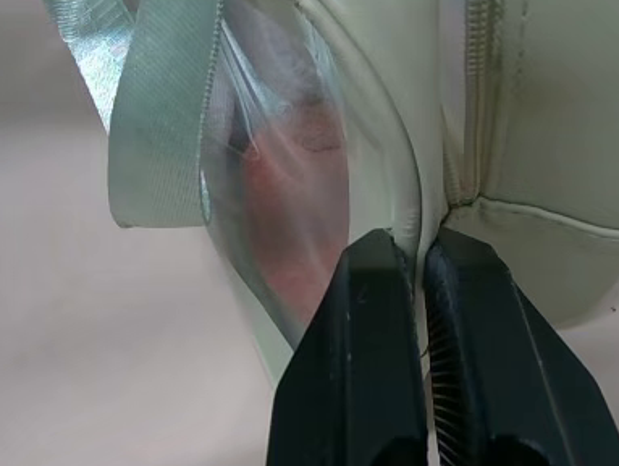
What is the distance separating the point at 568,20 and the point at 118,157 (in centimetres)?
9.4

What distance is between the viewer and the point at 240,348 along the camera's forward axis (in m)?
0.209

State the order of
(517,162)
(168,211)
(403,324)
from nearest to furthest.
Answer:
(403,324) < (517,162) < (168,211)

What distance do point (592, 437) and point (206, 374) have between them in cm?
15.7

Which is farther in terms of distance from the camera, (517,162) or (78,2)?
(78,2)

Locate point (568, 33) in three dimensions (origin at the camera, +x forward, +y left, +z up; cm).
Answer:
(8.7, -3.7, 2.9)

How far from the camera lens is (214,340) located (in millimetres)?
211

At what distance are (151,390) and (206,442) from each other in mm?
25

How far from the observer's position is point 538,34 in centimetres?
8.7

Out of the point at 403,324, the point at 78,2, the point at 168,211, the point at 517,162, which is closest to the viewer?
the point at 403,324

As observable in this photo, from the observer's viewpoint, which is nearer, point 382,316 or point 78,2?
point 382,316

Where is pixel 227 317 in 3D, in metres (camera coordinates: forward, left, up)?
(0.215, 0.027, -0.028)

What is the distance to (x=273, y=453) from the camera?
0.207 ft

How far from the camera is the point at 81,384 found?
20.7 centimetres

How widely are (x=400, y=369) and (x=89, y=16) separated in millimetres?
171

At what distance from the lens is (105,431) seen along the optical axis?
0.651ft

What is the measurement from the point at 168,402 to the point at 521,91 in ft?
0.491

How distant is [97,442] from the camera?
0.646 feet

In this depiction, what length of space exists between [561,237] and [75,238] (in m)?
0.176

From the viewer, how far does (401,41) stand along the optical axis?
7.8cm

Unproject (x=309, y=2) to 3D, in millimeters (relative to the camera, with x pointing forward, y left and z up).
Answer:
(76, 0, 28)

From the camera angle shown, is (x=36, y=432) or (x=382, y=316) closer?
(x=382, y=316)

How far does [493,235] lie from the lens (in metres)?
0.118
